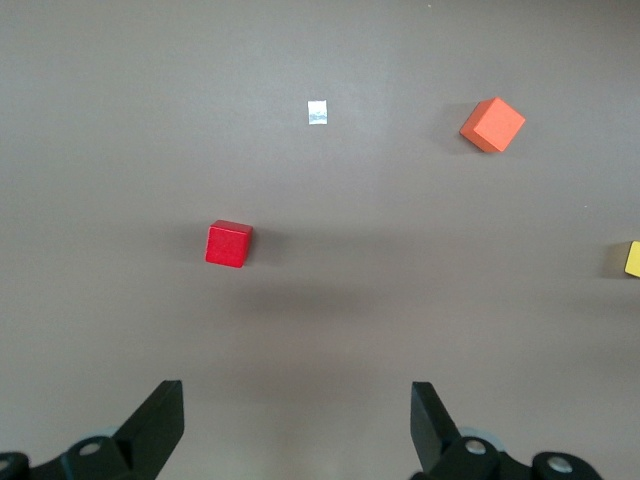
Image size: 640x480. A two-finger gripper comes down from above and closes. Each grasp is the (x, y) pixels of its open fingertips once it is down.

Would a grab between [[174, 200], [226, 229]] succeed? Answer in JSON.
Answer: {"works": false, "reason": "finger_hits_object"}

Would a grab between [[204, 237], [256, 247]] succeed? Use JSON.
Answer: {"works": true}

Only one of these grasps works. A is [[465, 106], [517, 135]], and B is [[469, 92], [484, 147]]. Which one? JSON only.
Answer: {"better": "A", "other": "finger_hits_object"}

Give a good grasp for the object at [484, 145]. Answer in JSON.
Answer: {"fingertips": [[478, 159], [502, 95]]}

